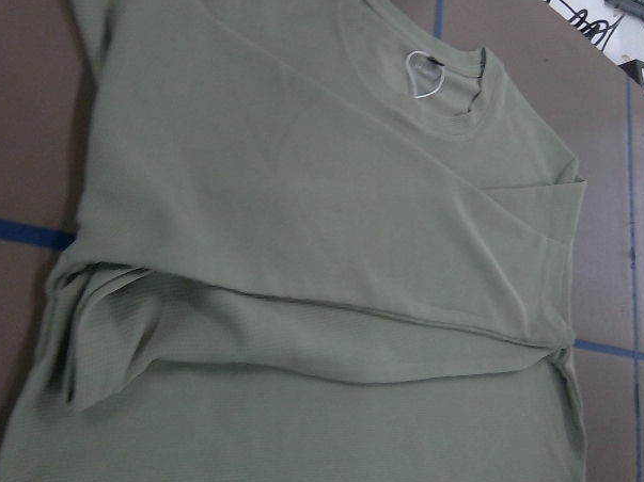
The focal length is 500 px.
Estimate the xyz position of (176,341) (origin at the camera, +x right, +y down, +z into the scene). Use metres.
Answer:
(-0.079, 0.055, 0.270)

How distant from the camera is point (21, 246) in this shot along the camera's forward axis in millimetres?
234

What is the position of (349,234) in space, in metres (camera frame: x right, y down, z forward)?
(0.020, -0.005, 0.350)

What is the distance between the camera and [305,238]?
0.327 meters

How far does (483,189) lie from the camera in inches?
17.51

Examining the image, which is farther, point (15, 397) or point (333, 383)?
point (333, 383)

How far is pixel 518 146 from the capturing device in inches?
19.14

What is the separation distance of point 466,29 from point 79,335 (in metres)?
0.411

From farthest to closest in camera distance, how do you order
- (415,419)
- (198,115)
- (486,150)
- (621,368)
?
(621,368) > (486,150) > (415,419) > (198,115)

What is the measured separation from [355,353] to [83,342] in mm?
173

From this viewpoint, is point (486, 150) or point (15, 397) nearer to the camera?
point (15, 397)

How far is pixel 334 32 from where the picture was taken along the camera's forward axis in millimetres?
364

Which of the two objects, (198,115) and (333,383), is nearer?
(198,115)

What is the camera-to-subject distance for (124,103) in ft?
0.885

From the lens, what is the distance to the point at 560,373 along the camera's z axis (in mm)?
487

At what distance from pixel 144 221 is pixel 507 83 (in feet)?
1.250

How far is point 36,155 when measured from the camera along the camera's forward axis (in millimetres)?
243

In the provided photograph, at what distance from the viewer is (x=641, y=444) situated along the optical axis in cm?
57.0

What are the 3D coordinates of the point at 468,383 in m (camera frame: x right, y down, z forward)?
(0.119, 0.116, 0.406)

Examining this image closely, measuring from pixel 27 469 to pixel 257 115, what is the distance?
22.8 cm

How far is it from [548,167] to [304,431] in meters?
0.372

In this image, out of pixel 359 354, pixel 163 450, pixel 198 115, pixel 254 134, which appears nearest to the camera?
pixel 163 450

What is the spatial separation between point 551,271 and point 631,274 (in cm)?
18.3
